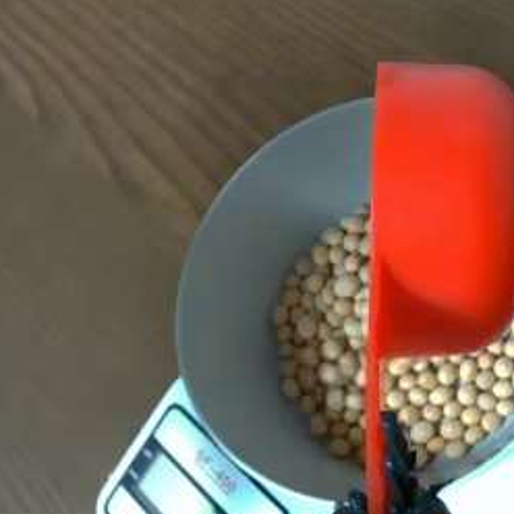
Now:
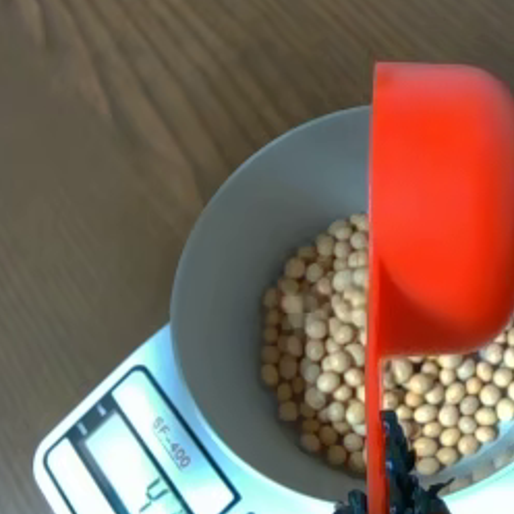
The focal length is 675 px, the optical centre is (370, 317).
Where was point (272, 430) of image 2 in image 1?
[304, 441]
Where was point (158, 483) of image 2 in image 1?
[211, 513]
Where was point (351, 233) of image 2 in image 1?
[342, 236]
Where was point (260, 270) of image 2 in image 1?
[265, 289]
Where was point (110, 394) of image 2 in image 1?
[153, 436]
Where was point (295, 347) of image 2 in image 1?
[310, 357]
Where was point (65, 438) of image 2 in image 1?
[120, 485]
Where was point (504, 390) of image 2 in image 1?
out of view
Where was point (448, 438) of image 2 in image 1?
[469, 417]
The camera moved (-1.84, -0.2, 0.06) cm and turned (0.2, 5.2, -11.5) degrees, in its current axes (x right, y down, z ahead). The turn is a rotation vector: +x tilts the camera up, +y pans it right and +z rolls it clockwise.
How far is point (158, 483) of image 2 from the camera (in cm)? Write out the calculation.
In image 1: (211, 513)
Lens distortion: small
Without the rotation = (211, 513) rotated by (-0.2, -5.2, 11.5) degrees = (107, 478)
Parallax in x = 107 − 158 = -51 px
Pixels from centre = 107 − 370 = -263 px
Depth = (focal length × move right − pixels from centre × move ahead) / parallax = (675 × (-1.84) − (-263) × 0.06) / (-51) = (-1242 − (-15.78)) / (-51) = -1226.22 / (-51) = 24.0 cm
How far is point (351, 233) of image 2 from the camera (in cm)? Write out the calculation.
In image 1: (342, 236)
Lens distortion: small
Without the rotation = (342, 236) rotated by (-0.2, -5.2, 11.5) degrees = (297, 228)
Parallax in x = 297 − 351 = -54 px
Pixels from centre = 297 − 370 = -73 px
Depth = (focal length × move right − pixels from centre × move ahead) / parallax = (675 × (-1.84) − (-73) × 0.06) / (-54) = (-1242 − (-4.38)) / (-54) = -1237.62 / (-54) = 22.9 cm
